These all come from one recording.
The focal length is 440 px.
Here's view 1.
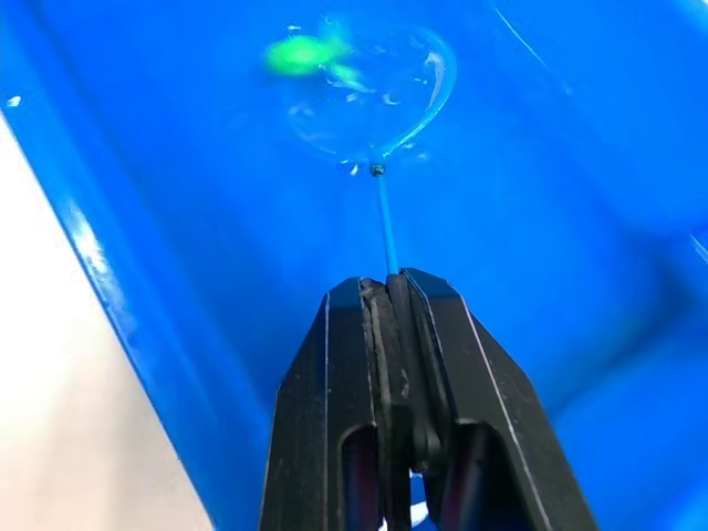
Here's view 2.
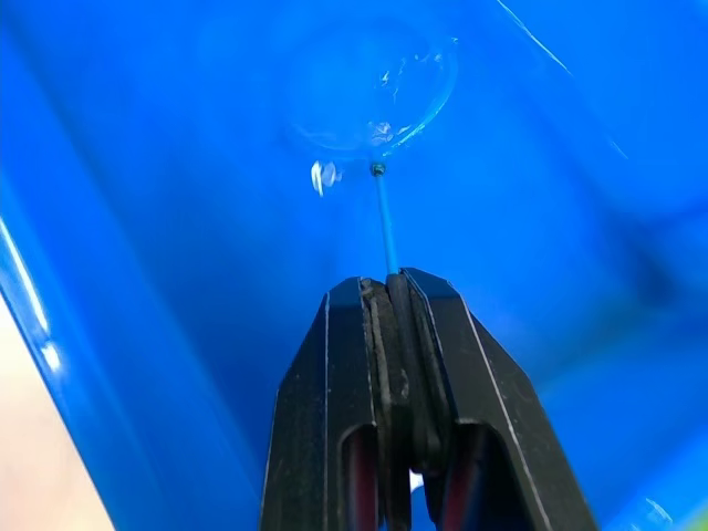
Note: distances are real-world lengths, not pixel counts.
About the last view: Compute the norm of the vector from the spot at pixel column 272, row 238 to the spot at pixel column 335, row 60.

7.2 cm

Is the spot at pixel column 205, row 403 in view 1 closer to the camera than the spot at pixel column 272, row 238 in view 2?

yes

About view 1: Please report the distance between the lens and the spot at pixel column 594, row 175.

18.7 cm

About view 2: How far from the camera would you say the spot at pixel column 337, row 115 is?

15.8 cm

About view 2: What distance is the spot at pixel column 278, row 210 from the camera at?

15.2 cm

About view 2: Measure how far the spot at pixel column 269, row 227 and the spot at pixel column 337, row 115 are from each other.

4.8 cm

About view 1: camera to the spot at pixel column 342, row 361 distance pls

6.3 cm

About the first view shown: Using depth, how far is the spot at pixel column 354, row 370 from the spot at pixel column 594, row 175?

17.2 cm

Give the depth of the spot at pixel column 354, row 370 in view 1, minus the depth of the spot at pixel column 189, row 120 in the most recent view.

-10.0 cm

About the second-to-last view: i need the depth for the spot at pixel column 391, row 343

6.9 cm

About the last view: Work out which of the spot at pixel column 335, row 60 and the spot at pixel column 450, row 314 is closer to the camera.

the spot at pixel column 450, row 314

